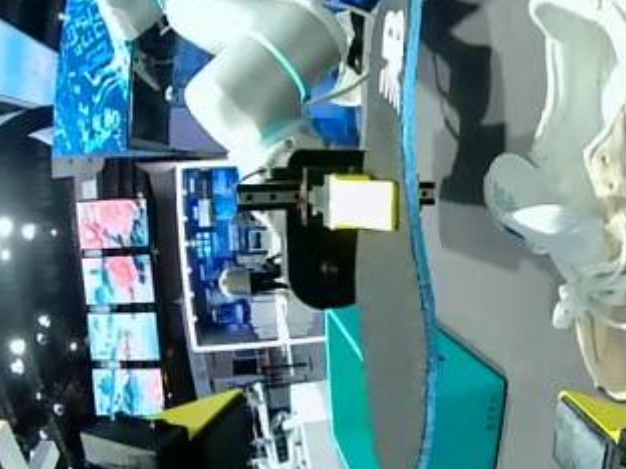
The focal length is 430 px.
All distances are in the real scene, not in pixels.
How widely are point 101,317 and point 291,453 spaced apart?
137.09 inches

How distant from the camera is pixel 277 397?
19.826 feet

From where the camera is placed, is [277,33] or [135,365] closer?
[277,33]

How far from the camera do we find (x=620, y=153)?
172mm

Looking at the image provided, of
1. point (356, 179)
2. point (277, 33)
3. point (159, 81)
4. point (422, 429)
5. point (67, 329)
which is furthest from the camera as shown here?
point (67, 329)

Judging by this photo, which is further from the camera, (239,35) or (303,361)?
(303,361)

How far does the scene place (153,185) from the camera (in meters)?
5.911

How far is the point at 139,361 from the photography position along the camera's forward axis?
19.946 feet

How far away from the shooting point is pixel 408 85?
6.56 inches

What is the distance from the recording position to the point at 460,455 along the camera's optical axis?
0.442 m

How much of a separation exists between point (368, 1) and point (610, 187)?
8.109ft

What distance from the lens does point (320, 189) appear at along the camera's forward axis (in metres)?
0.245

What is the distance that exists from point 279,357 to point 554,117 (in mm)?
6380

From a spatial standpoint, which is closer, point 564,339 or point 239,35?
point 564,339

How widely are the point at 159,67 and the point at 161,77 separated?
0.250 ft

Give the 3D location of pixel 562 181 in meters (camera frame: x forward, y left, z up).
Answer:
(0.227, -0.151, 0.034)

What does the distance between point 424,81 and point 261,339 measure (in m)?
5.989

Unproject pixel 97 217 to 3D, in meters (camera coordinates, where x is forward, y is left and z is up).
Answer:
(5.835, 3.301, 0.269)

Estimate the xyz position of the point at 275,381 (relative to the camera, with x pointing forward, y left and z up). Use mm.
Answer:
(6203, 637, -2206)

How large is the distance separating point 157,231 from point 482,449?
6.106 m

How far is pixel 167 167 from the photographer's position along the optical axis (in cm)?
590.3

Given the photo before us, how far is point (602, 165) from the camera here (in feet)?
0.572

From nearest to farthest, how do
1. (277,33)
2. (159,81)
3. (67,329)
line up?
(277,33), (159,81), (67,329)
